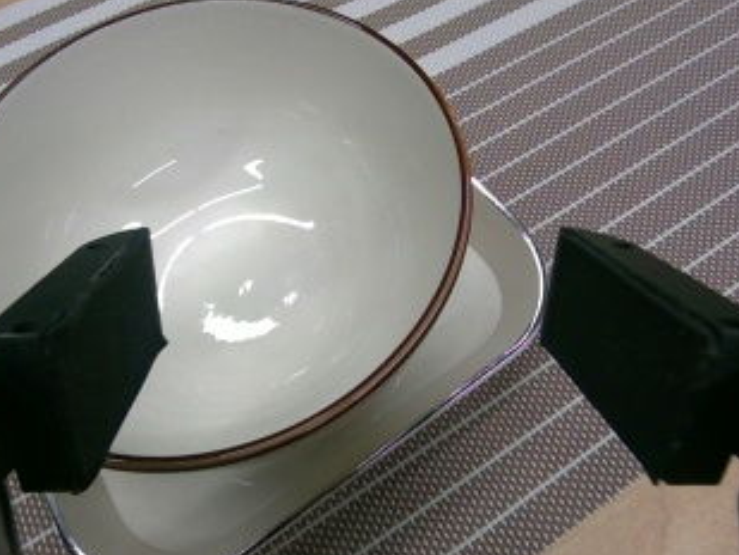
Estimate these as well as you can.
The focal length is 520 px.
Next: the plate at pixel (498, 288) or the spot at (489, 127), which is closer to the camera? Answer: the plate at pixel (498, 288)
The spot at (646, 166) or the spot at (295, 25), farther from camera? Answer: the spot at (646, 166)
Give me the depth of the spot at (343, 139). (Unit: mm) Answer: 149 millimetres
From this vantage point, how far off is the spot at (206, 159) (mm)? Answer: 160 millimetres
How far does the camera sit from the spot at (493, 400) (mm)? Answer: 161 millimetres
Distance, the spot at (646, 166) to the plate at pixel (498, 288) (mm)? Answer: 79 millimetres
